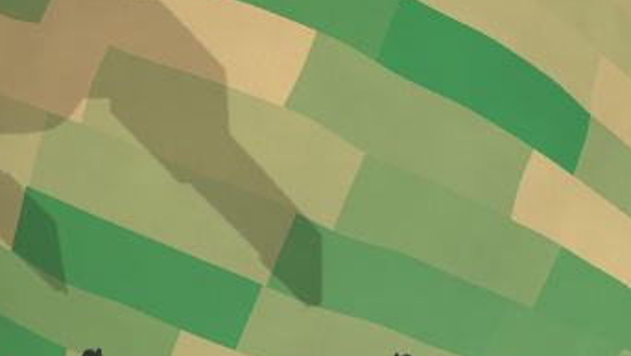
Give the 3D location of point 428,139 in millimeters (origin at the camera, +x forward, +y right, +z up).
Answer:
(133, 37, 13)

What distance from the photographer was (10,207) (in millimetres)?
116

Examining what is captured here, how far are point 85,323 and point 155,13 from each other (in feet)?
0.350

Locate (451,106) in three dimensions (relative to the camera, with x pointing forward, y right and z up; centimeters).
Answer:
(13.3, 4.5, 2.4)

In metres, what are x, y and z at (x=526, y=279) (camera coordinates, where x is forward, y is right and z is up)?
(0.143, 0.081, -0.036)

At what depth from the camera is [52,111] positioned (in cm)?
11.5

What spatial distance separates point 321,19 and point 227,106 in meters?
0.040

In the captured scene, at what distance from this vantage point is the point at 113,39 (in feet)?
0.381

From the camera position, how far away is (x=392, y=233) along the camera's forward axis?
0.134 m

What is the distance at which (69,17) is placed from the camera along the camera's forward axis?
11.3cm

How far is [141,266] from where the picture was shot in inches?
4.88

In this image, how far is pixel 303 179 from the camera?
12.8cm

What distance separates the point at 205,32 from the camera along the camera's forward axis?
12.0cm

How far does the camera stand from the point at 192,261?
4.96 inches
